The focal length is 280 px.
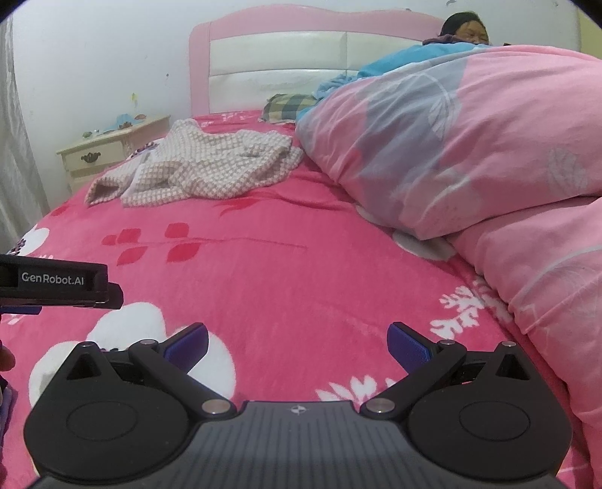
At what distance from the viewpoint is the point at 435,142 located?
0.786ft

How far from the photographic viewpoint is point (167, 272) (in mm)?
319

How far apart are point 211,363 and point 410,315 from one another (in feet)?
0.622

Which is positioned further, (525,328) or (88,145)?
(88,145)

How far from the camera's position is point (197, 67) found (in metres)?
1.062

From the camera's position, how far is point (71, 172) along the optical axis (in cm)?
104.8

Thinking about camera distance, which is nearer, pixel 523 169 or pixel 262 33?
pixel 523 169

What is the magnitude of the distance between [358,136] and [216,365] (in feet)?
1.052

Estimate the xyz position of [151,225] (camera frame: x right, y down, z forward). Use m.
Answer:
(-0.247, -0.050, 0.421)

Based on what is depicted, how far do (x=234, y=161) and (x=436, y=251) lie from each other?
392mm

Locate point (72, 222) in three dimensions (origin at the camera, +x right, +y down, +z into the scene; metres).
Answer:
(-0.466, -0.068, 0.430)

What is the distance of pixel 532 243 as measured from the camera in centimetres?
17.4

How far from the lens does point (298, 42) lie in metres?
0.969

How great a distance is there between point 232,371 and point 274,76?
4.051 ft

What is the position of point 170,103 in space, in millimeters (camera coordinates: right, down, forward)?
(-696, -825, 1236)

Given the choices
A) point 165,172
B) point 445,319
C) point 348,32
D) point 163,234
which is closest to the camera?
point 445,319

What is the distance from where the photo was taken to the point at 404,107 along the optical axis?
10.62 inches

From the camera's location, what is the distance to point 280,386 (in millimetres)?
198

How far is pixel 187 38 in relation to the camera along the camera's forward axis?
1013 mm

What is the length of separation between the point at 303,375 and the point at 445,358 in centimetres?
15.2

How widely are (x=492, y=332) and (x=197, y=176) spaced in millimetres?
510

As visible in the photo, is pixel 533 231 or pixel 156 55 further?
pixel 156 55

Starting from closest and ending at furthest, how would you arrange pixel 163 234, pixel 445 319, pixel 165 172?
pixel 445 319 → pixel 163 234 → pixel 165 172
